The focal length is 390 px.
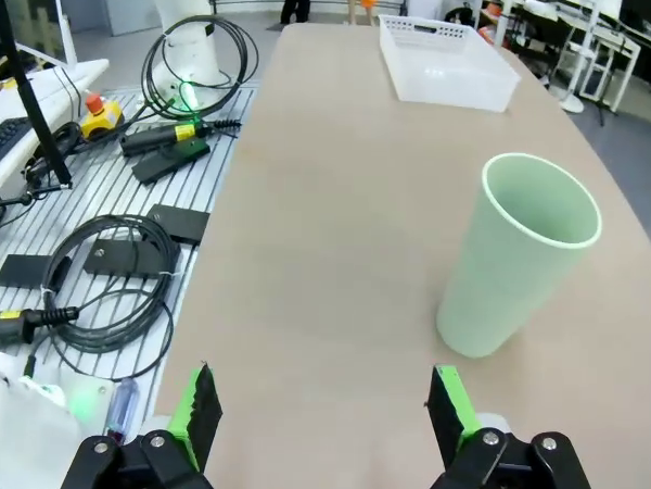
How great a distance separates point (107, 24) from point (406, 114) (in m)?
4.379

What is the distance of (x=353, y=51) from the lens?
2.473ft

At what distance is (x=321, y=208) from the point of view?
432mm

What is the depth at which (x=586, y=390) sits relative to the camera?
291 millimetres

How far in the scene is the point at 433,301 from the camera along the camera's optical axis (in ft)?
1.165

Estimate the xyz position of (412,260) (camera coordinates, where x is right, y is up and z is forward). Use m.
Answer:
(0.087, -0.015, 0.387)

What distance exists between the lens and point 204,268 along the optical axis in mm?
370

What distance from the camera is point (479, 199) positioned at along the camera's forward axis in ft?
0.769

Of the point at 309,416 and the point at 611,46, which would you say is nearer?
the point at 309,416

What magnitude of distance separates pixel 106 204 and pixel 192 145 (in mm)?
206

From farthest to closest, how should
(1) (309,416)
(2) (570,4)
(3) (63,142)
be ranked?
(2) (570,4) > (3) (63,142) > (1) (309,416)

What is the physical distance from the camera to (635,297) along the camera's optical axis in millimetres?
361

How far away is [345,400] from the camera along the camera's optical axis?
0.291 meters

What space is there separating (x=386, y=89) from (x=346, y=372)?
1.650 feet

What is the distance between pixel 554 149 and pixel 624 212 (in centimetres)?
15.5

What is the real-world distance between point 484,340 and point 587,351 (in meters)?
0.136

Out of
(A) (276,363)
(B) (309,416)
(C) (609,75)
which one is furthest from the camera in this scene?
(C) (609,75)

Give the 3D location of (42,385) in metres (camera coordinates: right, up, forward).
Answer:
(-0.351, -0.171, 0.375)

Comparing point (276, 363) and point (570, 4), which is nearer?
point (276, 363)

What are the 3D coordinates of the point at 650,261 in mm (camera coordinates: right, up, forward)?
(439, -18, 401)

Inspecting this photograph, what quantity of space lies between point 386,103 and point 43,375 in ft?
2.112

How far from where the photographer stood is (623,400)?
28.1 centimetres

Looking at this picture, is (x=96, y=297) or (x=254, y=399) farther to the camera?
(x=96, y=297)
